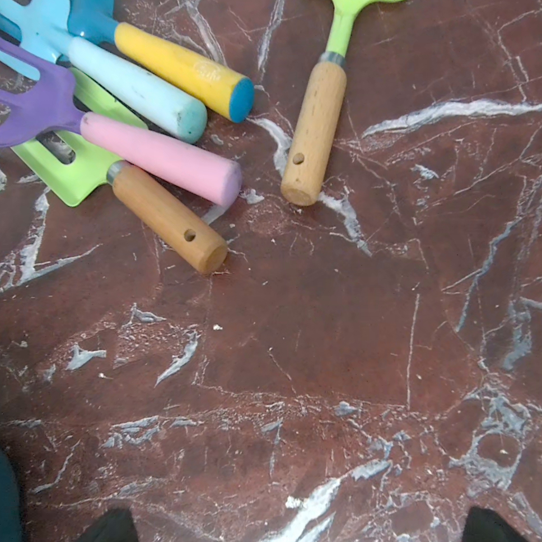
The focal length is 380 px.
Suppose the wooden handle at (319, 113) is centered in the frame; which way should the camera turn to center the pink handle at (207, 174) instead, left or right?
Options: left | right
left

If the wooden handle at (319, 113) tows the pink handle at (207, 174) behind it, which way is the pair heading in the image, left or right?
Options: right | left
right

